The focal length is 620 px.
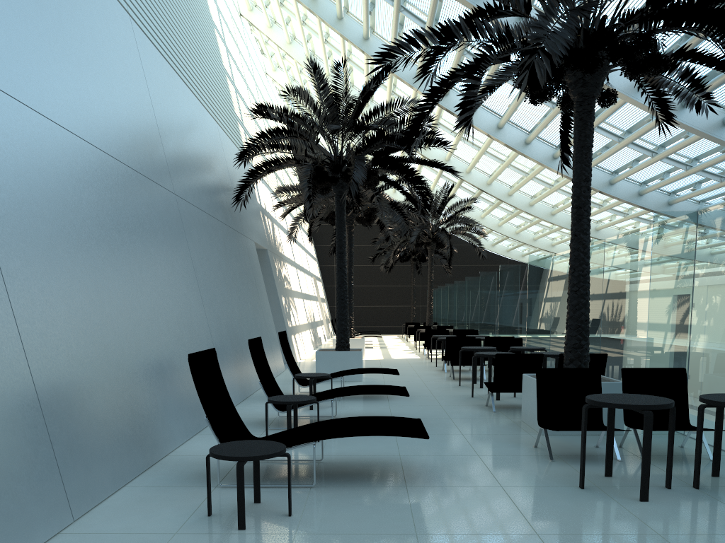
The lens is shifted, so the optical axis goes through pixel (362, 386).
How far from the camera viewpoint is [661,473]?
574 cm

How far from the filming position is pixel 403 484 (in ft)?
17.7

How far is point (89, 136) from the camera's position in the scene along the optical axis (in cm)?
632

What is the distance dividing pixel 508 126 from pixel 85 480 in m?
17.6

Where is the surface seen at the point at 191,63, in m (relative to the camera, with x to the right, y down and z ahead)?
(-3.44, -6.50, 12.43)

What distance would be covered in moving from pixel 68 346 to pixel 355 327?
110 ft

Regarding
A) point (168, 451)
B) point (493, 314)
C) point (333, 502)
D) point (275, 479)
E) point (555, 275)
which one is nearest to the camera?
point (333, 502)

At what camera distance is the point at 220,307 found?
33.7 ft

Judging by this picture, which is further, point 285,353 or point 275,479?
point 285,353

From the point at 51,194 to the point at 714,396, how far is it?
588 centimetres

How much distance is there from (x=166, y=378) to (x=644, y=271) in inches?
256

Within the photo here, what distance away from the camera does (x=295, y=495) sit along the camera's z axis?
199 inches

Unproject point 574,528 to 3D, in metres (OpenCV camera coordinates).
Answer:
(1.48, 0.99, 4.29)

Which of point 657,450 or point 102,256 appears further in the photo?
point 657,450

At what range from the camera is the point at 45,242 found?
194 inches

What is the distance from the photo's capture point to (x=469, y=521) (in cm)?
445

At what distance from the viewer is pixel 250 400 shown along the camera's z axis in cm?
1044

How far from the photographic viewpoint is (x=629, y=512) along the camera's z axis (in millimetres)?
4639

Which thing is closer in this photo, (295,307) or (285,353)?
(285,353)

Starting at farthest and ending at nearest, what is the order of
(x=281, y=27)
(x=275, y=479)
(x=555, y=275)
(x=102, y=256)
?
1. (x=281, y=27)
2. (x=555, y=275)
3. (x=102, y=256)
4. (x=275, y=479)

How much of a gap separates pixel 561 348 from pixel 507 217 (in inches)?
723

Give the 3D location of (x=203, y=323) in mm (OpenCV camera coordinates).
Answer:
(-2321, -917, 9013)

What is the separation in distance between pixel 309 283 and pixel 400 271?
435 inches
